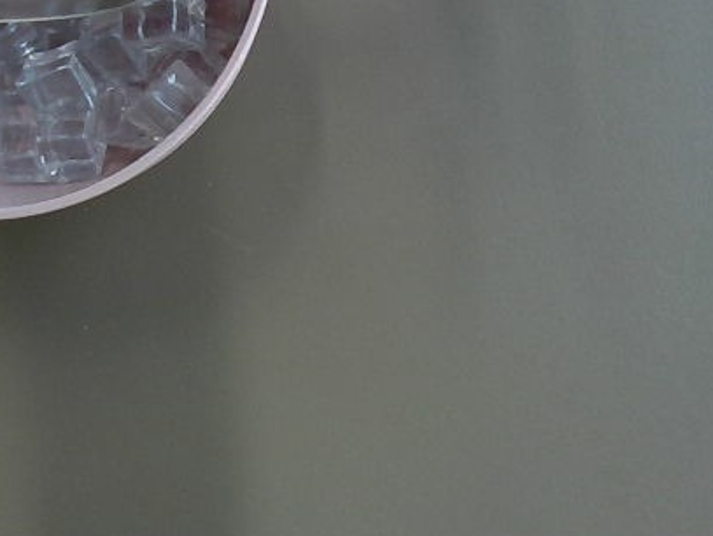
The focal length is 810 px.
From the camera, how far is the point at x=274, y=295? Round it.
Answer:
Roughly 14in.
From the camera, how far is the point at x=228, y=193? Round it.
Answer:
Roughly 14in.
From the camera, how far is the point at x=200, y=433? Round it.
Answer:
Roughly 14in.
